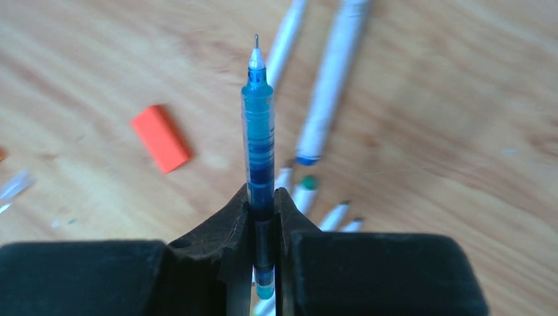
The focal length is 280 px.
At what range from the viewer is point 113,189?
257 mm

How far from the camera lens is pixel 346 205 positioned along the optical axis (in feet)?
0.673

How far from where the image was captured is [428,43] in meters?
0.174

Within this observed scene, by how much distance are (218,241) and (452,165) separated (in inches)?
6.78

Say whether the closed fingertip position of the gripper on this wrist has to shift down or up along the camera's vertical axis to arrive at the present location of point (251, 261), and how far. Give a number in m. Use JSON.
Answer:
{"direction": "down", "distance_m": 0.026}

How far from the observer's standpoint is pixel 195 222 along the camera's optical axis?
0.799 ft

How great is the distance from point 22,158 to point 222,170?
0.705 ft

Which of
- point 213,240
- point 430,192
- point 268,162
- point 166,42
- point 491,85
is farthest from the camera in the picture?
point 166,42

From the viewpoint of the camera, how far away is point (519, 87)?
167mm

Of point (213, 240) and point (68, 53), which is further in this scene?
point (68, 53)

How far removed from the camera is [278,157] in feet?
0.697

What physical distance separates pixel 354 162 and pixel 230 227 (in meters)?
0.132

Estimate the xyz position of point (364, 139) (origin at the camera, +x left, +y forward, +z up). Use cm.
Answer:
(-6.1, 19.5, 1.1)

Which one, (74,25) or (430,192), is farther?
(74,25)

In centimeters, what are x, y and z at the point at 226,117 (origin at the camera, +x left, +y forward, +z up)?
(3.8, 21.6, 3.0)

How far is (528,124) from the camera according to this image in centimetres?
17.0

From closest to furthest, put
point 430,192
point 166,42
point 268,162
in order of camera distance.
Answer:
point 268,162
point 430,192
point 166,42

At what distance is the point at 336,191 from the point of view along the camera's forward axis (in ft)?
0.681

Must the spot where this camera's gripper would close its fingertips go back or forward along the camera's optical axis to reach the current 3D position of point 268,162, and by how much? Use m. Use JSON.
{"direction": "back", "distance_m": 0.051}

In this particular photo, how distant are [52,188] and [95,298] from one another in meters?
0.318

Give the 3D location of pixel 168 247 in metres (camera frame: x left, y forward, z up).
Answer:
(0.015, 0.040, -0.013)

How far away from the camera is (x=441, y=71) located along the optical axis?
175 mm

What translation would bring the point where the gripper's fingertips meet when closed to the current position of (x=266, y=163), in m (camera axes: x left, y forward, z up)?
(-0.003, -0.051, 0.016)

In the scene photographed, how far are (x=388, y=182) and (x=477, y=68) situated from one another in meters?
0.089

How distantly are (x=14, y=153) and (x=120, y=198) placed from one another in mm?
126

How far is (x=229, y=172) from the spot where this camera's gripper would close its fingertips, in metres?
0.082
